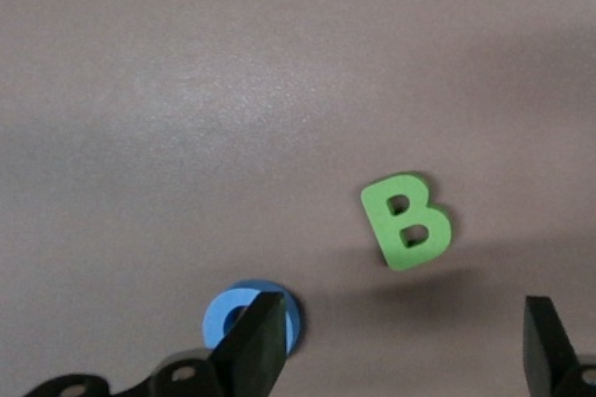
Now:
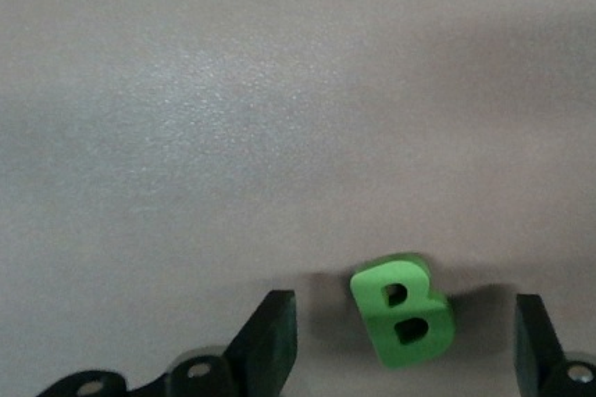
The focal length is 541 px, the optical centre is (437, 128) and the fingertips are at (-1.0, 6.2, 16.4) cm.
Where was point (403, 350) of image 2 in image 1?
[407, 252]
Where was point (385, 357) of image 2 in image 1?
[392, 258]
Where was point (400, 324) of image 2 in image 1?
[403, 230]
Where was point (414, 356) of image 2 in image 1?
[417, 257]
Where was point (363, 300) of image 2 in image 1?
[371, 209]
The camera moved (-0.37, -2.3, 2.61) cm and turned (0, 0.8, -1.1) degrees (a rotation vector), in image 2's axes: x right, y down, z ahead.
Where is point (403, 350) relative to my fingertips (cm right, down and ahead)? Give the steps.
In image 1: (407, 252)
Lens distortion: small
Corrected for the turn = (407, 252) rotated by (0, -0.8, 1.1) degrees = (397, 251)
Shift in y = 251 - 350 = -99 px
Pixels from centre = 251 - 128 = 123 px
Depth = (focal length * move down - pixels from centre * move ahead) / shift = (541 * (-2.3) - 123 * 2.61) / (-99) = (-1244.3 - 321.03) / (-99) = -1565.33 / (-99) = 15.8 cm
Right of the camera = (x - centre x) * depth / focal length = (403 - 437) * 15.8 / 541 = -1.0 cm
Down from the camera = (y - centre y) * depth / focal length = (350 - 128) * 15.8 / 541 = 6.5 cm
From the fingertips = (right, down, depth) - fingertips = (-1.0, 6.5, 15.8) - (-1.0, 6.2, 16.4) = (0.0, 0.3, -0.6) cm
Would closing now pinch that exact spot? yes
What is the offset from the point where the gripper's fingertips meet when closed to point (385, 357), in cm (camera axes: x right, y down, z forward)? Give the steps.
In image 1: (392, 258)
Lens distortion: small
Corrected for the turn = (392, 258) rotated by (0, -0.8, 1.1) degrees = (382, 257)
Shift in y = 257 - 357 = -100 px
Pixels from centre = 257 - 128 = 129 px
Depth = (focal length * move down - pixels from centre * move ahead) / shift = (541 * (-2.3) - 129 * 2.61) / (-100) = (-1244.3 - 336.69) / (-100) = -1580.99 / (-100) = 15.8 cm
Right of the camera = (x - centre x) * depth / focal length = (385 - 437) * 15.8 / 541 = -1.5 cm
Down from the camera = (y - centre y) * depth / focal length = (357 - 128) * 15.8 / 541 = 6.7 cm
From the fingertips = (right, down, depth) - fingertips = (-1.5, 6.7, 15.8) - (-1.0, 6.2, 16.4) = (-0.5, 0.5, -0.6) cm
Would closing now pinch that exact spot? yes
